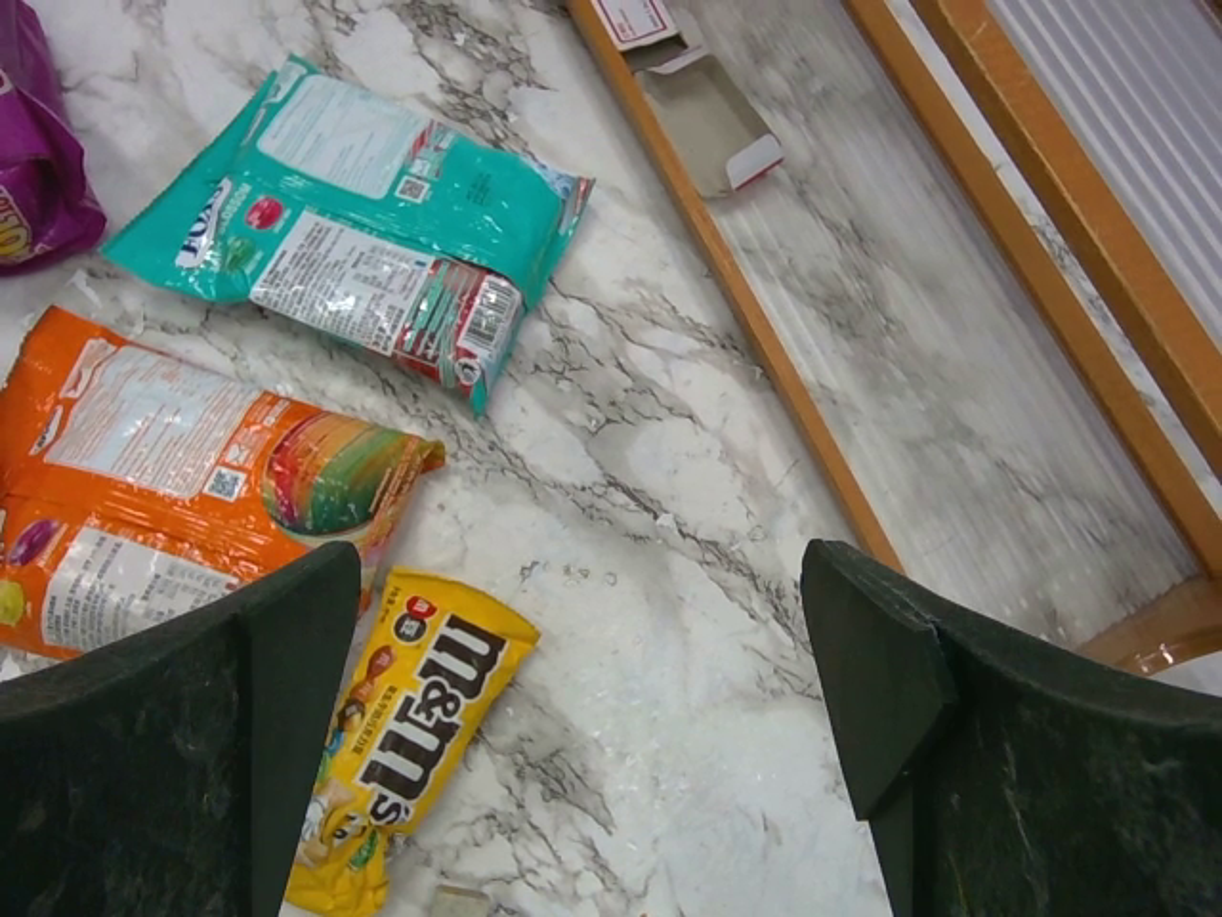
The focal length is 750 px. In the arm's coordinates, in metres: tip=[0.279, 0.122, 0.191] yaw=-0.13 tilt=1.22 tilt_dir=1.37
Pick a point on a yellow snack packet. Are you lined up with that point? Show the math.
Yellow snack packet: pixel (447, 648)
Going straight down, the gripper lands at: (516, 640)
Gap right in the picture ≈ -0.027 m
Gap up in the picture ≈ -0.004 m
Picture right, in the arm's axes = (cos(yaw), sin(yaw)) = (cos(-0.13), sin(-0.13)) = (0.992, -0.130)
Picture up, in the arm's axes = (-sin(yaw), cos(yaw)) = (0.130, 0.992)
Move = gap right × picture right + gap up × picture up = -0.027 × (0.992, -0.130) + (-0.004) × (0.130, 0.992) = (-0.027, 0.000) m
Target = tip + move = (0.279, 0.122) + (-0.027, 0.000) = (0.252, 0.122) m
Length of the move = √((-0.027)² + 0.000²) = 0.027 m
Lined up (within 0.02 m)? 0.027 ≥ 0.02, so no
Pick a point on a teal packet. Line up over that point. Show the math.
Teal packet: pixel (340, 211)
Going straight down, the gripper lands at: (516, 640)
Gap right in the picture ≈ -0.083 m
Gap up in the picture ≈ 0.177 m
Picture right, in the arm's axes = (cos(yaw), sin(yaw)) = (cos(-0.13), sin(-0.13)) = (0.992, -0.130)
Picture up, in the arm's axes = (-sin(yaw), cos(yaw)) = (0.130, 0.992)
Move = gap right × picture right + gap up × picture up = -0.083 × (0.992, -0.130) + 0.177 × (0.130, 0.992) = (-0.059, 0.186) m
Target = tip + move = (0.279, 0.122) + (-0.059, 0.186) = (0.220, 0.308) m
Length of the move = √((-0.059)² + 0.186²) = 0.195 m
Lined up to begin with (within 0.02 m)? 0.195 ≥ 0.02, so no
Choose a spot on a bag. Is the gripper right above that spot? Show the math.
Bag: pixel (163, 482)
Going straight down, the gripper lands at: (516, 640)
Gap right in the picture ≈ -0.132 m
Gap up in the picture ≈ 0.052 m
Picture right, in the arm's axes = (cos(yaw), sin(yaw)) = (cos(-0.13), sin(-0.13)) = (0.992, -0.130)
Picture up, in the arm's axes = (-sin(yaw), cos(yaw)) = (0.130, 0.992)
Move = gap right × picture right + gap up × picture up = -0.132 × (0.992, -0.130) + 0.052 × (0.130, 0.992) = (-0.124, 0.069) m
Target = tip + move = (0.279, 0.122) + (-0.124, 0.069) = (0.155, 0.191) m
Length of the move = √((-0.124)² + 0.069²) = 0.142 m
Lined up (within 0.02 m)? 0.142 ≥ 0.02, so no
